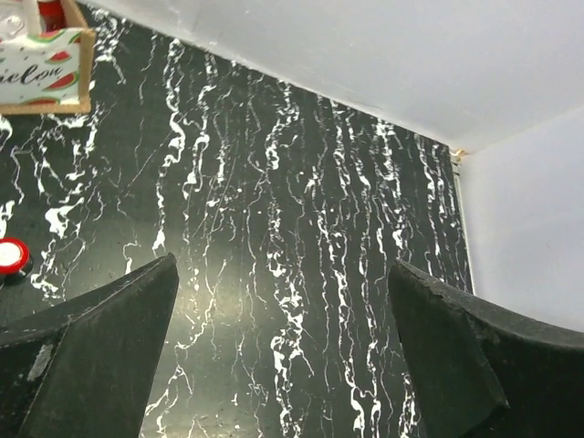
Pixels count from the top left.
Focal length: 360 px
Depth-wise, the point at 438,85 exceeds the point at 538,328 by 0.668 meters.
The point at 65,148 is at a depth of 0.468 meters.
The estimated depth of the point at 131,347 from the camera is 0.107 meters.
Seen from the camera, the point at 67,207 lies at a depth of 0.450 meters.
